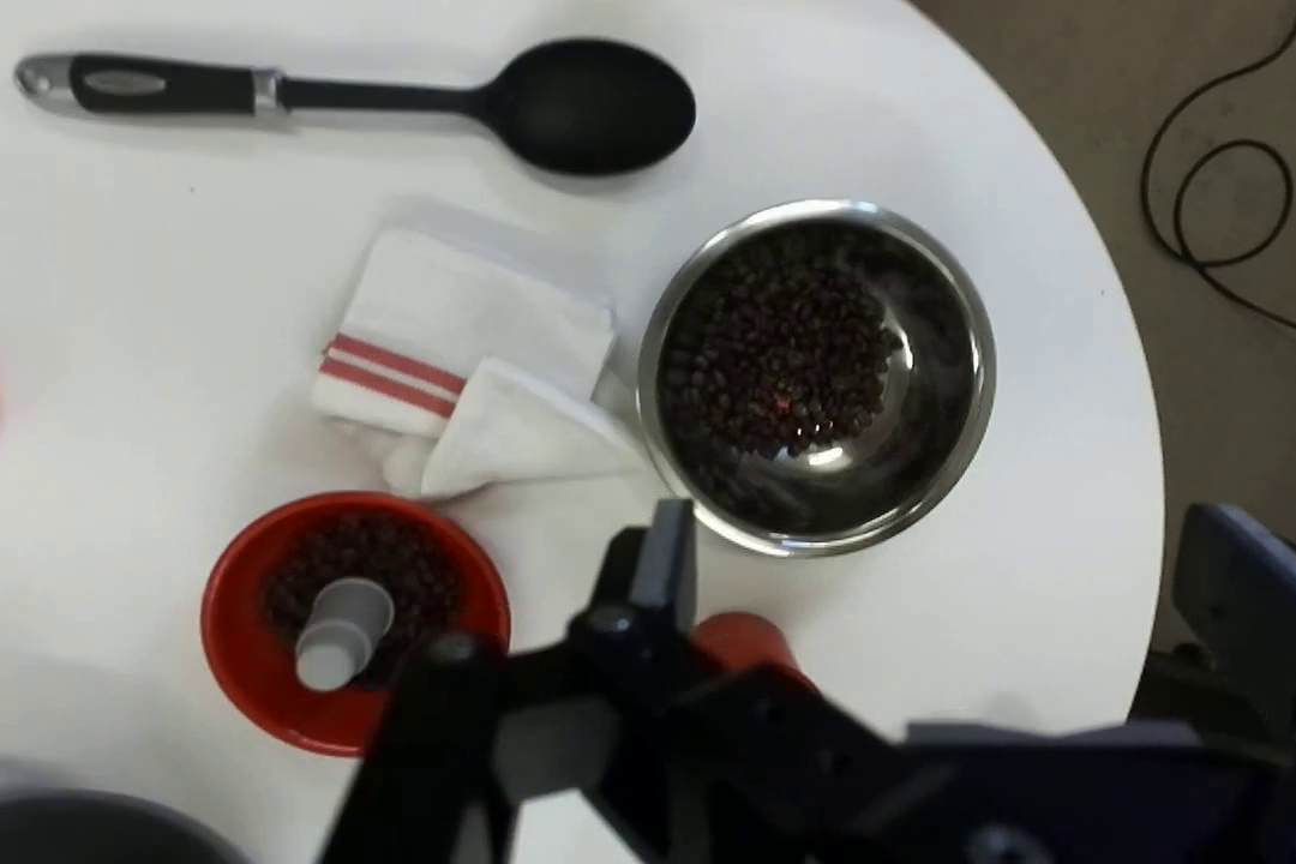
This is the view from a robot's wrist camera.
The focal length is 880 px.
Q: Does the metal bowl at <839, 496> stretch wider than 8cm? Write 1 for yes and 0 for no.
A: 1
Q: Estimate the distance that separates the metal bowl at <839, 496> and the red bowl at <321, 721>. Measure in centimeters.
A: 33.4
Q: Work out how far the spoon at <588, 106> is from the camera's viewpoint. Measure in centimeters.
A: 45.0
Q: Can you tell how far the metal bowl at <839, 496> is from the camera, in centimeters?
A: 52.8
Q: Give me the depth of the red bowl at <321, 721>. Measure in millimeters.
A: 520
